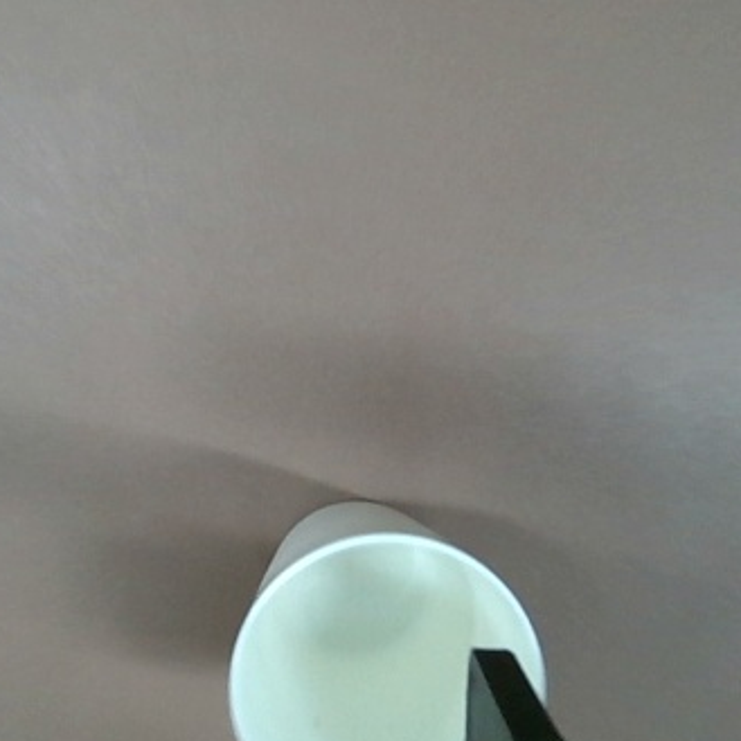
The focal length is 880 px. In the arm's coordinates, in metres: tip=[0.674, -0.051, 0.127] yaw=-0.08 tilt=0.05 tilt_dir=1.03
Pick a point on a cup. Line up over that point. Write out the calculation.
Cup: at (365, 620)
Going straight down, the gripper lands at: (227, 535)
Gap right in the picture ≈ 0.045 m
Gap up in the picture ≈ -0.029 m
Picture right, in the arm's axes = (cos(yaw), sin(yaw)) = (cos(-0.08), sin(-0.08)) = (0.997, -0.080)
Picture up, in the arm's axes = (-sin(yaw), cos(yaw)) = (0.080, 0.997)
Move = gap right * picture right + gap up * picture up = 0.045 * (0.997, -0.080) + (-0.029) * (0.080, 0.997) = (0.043, -0.033) m
New position = tip + move = (0.674, -0.051) + (0.043, -0.033) = (0.717, -0.084) m
Length of the move = sqrt(0.043^2 + (-0.033)^2) = 0.054 m
Lined up to begin with (within 0.02 m)? 0.054 >= 0.02, so no
